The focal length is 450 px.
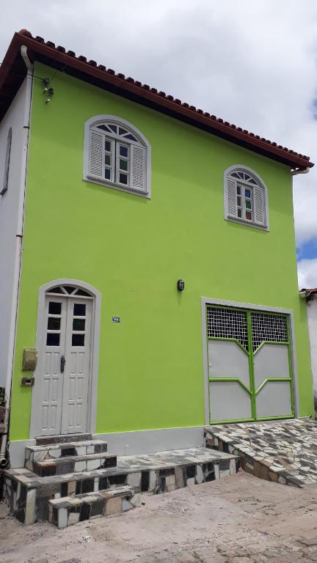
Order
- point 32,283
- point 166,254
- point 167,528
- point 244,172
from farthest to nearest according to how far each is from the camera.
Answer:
point 244,172 > point 166,254 > point 32,283 > point 167,528

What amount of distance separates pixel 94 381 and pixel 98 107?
4.92m

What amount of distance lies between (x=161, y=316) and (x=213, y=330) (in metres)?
1.37

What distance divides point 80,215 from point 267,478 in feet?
17.1

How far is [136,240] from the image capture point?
8281 mm

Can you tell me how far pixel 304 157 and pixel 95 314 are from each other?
277 inches

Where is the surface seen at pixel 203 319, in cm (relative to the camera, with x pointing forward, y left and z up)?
(886, -89, -76)

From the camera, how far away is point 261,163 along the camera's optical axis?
10836mm

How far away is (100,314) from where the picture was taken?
7559mm

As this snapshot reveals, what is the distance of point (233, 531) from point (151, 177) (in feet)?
20.2

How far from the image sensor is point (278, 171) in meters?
11.2

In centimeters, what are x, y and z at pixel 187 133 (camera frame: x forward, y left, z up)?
(951, -61, 313)

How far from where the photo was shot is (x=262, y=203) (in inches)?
423

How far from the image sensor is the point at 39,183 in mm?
7367

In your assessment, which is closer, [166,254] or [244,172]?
[166,254]

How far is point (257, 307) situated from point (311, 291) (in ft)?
5.62

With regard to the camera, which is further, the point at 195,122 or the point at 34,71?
the point at 195,122

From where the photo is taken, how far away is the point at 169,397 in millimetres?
8078

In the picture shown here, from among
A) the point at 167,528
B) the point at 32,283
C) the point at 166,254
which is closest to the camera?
the point at 167,528

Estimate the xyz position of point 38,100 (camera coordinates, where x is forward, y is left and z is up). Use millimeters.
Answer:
(7594, 2019, 3057)

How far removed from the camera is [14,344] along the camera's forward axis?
6648 mm

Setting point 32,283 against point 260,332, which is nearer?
point 32,283

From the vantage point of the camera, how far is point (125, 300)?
791 cm
